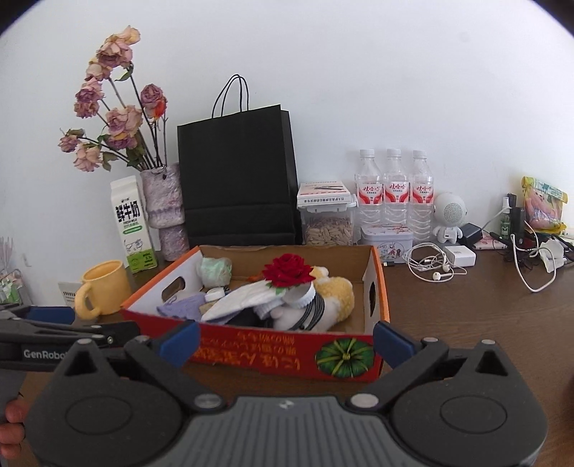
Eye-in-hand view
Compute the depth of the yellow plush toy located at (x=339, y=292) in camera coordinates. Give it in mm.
Estimated at 336 mm.
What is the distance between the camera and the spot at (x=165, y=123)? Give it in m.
I'd estimate 0.608 m.
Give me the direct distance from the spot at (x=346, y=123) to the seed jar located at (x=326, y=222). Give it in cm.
~24.5 cm
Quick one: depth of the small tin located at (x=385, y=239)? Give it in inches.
Depth: 19.8 in.
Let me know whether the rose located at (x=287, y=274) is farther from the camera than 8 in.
Yes.
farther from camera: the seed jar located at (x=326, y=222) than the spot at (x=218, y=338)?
Yes.
